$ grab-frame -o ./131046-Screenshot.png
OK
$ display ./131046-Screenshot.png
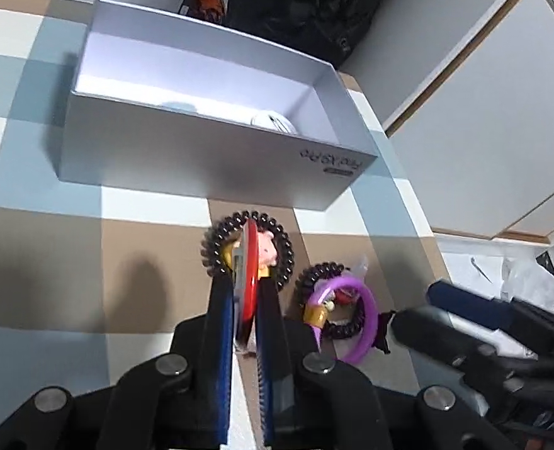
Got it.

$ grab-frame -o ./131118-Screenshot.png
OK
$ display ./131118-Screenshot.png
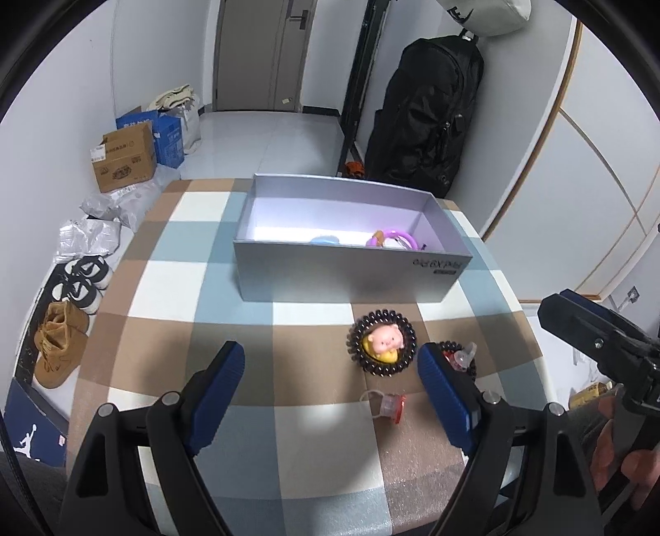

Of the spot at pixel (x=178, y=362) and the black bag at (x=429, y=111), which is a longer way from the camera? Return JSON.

{"estimate": "black bag at (x=429, y=111)"}

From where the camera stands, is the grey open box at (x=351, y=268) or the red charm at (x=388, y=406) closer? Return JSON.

{"estimate": "red charm"}

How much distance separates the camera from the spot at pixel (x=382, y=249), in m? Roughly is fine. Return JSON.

{"estimate_m": 0.17}

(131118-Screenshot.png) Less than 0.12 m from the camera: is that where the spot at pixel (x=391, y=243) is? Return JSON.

{"estimate": false}

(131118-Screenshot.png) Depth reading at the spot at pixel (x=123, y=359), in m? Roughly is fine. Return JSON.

{"estimate_m": 0.14}

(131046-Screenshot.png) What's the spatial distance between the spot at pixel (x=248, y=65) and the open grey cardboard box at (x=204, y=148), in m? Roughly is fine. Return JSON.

{"estimate_m": 0.10}

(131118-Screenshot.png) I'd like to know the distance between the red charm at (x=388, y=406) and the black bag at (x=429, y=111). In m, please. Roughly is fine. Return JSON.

{"estimate_m": 0.49}

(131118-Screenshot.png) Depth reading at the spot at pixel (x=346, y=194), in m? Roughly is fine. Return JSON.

{"estimate_m": 0.24}

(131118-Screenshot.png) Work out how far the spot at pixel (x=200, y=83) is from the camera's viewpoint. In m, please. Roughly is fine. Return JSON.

{"estimate_m": 1.54}

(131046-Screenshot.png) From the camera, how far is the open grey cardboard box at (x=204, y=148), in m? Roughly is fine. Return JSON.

{"estimate_m": 0.19}

